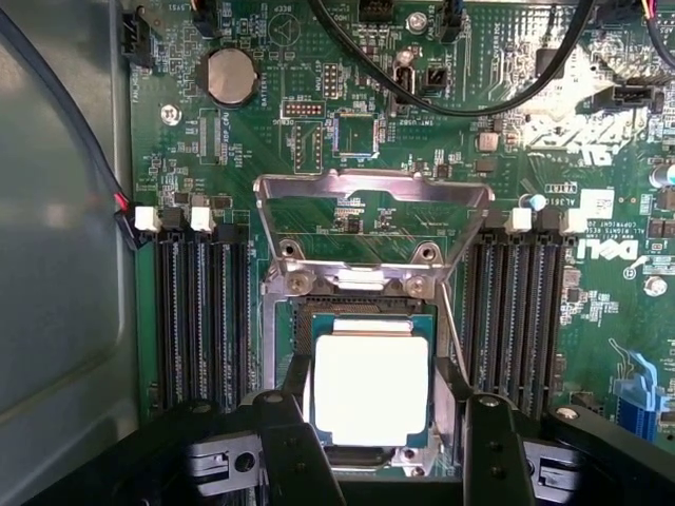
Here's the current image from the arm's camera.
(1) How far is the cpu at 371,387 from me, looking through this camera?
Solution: 14.2 cm
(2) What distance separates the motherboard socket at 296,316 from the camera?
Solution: 16.8 cm
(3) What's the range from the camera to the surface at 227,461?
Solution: 9.4 cm
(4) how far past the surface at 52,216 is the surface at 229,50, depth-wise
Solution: 3.0 cm
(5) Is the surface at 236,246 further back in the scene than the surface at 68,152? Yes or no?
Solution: yes
